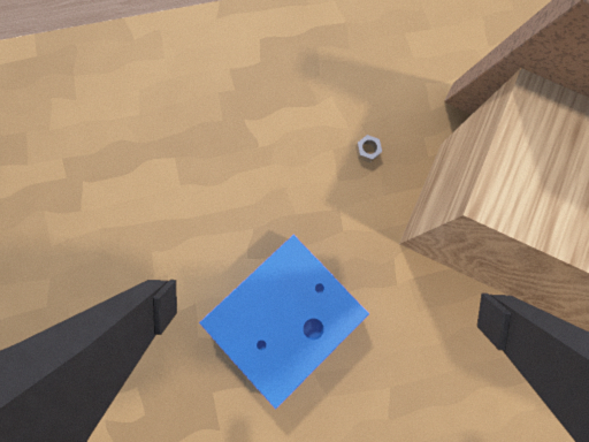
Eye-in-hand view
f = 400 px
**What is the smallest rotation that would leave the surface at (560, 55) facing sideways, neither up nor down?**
about 18 deg

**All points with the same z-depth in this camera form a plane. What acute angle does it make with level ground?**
about 11 deg

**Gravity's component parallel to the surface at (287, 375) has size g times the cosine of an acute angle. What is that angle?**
about 90 deg

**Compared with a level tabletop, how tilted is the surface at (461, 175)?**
about 90 deg

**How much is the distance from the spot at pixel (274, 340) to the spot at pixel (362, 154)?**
about 4 inches

